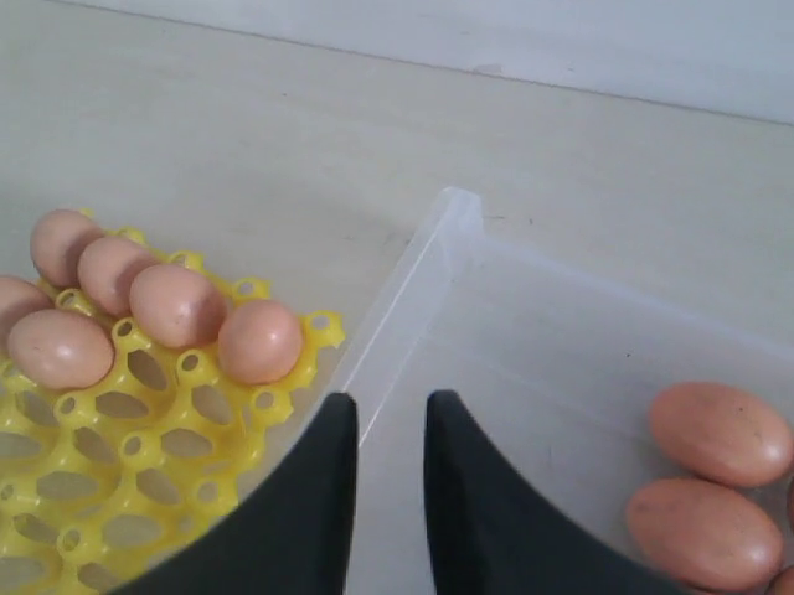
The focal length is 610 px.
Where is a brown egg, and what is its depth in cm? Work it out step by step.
Pixel: (261, 340)
Edge pixels: (218, 342), (303, 342)
Size in the image = 303 - 218 = 85 px
True size ≈ 4.3 cm
Depth = focal length · true size / size in the image = 610 · 4.3 / 85 = 30.9 cm
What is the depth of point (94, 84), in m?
0.55
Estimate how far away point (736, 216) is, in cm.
34.4
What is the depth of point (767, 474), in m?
0.25
